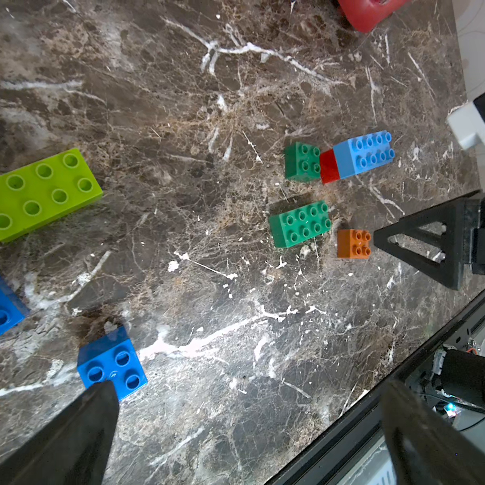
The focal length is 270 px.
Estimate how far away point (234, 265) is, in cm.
25.7
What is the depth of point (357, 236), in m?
0.314
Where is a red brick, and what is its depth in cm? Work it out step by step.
Position in the image: (329, 166)
Endpoints: (324, 152), (331, 182)
Apparent span = √((331 - 324)² + (182 - 152)²) = 31 px
Actual span ≈ 3.2 cm
Depth = focal length · actual span / apparent span = 270 · 3.2 / 31 = 27.9 cm
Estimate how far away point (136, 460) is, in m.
0.210
